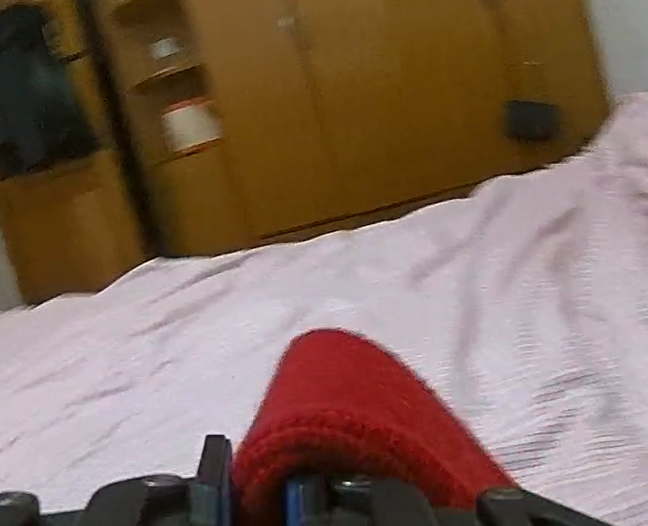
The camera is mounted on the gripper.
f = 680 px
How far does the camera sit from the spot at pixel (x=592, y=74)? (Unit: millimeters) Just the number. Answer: 2707
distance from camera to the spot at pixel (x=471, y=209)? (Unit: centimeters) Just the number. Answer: 137.4
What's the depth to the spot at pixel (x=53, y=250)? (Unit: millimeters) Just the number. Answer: 3448
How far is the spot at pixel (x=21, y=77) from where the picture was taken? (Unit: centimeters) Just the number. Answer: 297.0
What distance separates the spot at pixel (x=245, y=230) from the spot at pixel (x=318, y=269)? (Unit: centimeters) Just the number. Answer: 179.6
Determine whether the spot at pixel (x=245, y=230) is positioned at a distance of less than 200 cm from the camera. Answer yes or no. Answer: No
